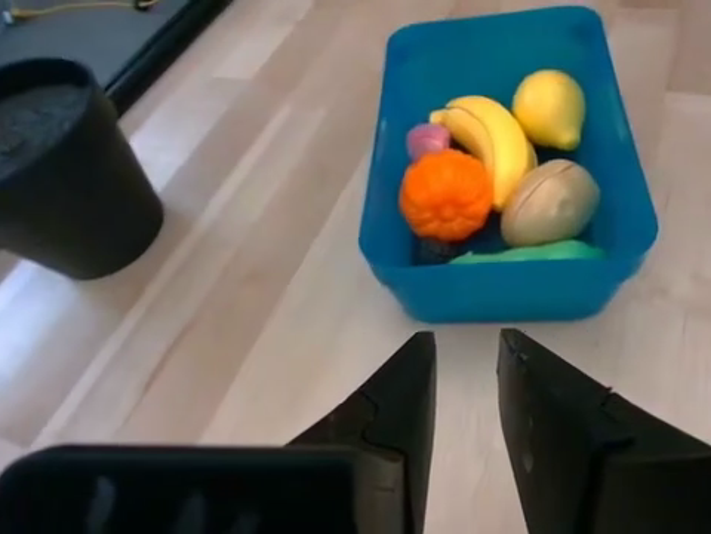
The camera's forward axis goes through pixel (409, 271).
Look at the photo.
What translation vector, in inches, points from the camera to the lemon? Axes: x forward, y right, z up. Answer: (10.8, 3.1, 3.7)
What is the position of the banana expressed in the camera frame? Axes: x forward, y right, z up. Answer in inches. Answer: (11.0, 1.8, 3.1)
